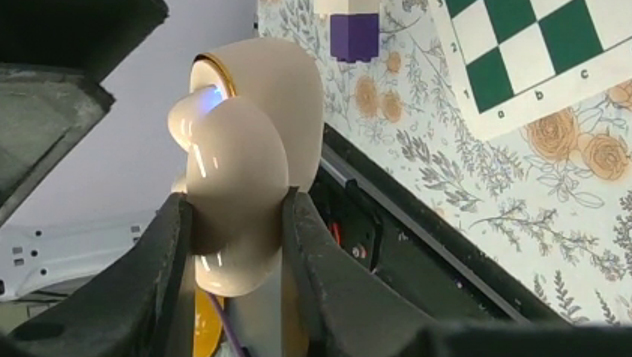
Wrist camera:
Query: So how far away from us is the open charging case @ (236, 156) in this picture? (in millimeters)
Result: 132 millimeters
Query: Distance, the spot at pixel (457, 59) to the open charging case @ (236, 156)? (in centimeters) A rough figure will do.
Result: 39 centimeters
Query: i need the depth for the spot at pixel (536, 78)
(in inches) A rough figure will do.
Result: 17 inches
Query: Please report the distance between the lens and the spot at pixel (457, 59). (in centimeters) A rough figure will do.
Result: 49 centimeters
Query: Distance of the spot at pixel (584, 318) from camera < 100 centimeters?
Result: Yes
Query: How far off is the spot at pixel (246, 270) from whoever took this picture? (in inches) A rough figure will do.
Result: 6 inches
